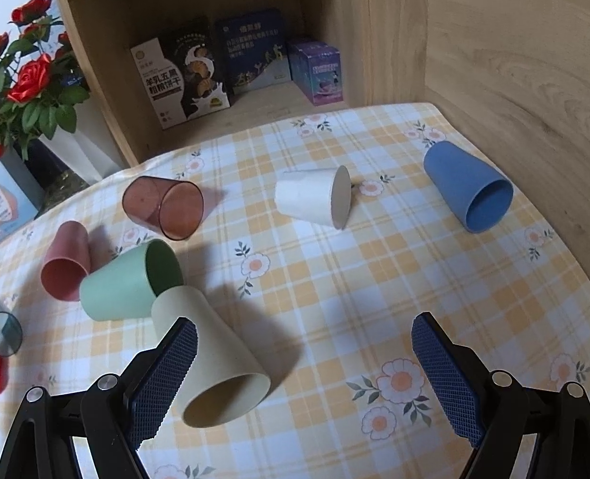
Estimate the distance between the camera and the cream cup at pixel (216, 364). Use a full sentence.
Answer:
The z-distance from the camera to the cream cup at pixel (216, 364) is 17.2 cm.
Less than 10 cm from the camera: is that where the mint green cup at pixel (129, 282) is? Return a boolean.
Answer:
False
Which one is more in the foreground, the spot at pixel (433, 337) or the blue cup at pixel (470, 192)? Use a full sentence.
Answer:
Comparing the spot at pixel (433, 337) and the blue cup at pixel (470, 192), the smaller distance from the camera belongs to the spot at pixel (433, 337).
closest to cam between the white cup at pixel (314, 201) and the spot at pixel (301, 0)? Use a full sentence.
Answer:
Between the spot at pixel (301, 0) and the white cup at pixel (314, 201), the nearer to the camera turns out to be the white cup at pixel (314, 201).
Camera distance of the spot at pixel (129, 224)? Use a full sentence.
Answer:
Looking through the camera, the spot at pixel (129, 224) is about 37.9 cm away.
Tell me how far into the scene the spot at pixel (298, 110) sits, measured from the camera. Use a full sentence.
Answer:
The spot at pixel (298, 110) lies at roughly 56.5 cm from the camera.
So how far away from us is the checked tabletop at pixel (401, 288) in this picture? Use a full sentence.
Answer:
In camera coordinates, the checked tabletop at pixel (401, 288) has a depth of 26.1 cm.
